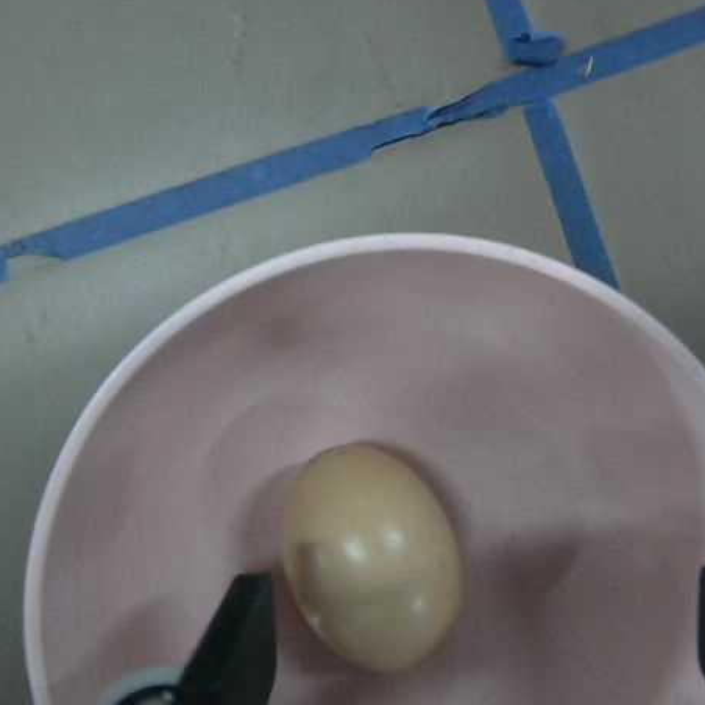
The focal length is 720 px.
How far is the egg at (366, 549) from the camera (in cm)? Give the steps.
Real size ~ 5.6 cm
Opposite edges: (318, 454), (422, 661)
Apparent size = sqrt((422 - 318)**2 + (661 - 454)**2) = 232 px
Distance = focal length * real size / apparent size = 720 * 5.6 / 232 = 17.4 cm
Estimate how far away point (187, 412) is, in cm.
17.1
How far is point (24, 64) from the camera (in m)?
0.199
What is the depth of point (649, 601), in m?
0.175
